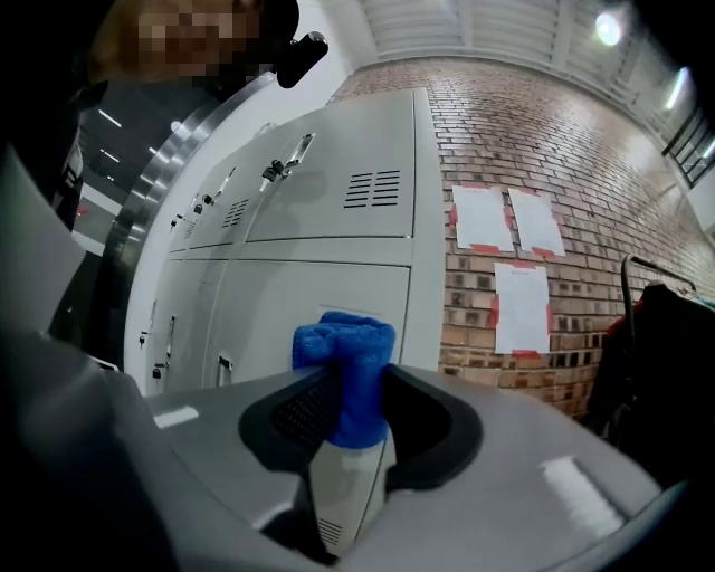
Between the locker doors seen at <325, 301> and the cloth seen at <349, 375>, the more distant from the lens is the locker doors.
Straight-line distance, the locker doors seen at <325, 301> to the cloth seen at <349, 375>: 0.085m.
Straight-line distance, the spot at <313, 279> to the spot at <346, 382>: 0.114m.
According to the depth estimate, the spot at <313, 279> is 0.180m from the camera.
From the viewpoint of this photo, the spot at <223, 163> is 0.489m away.
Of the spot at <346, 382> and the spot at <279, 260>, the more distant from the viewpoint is the spot at <279, 260>.
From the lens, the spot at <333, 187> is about 0.216m away.
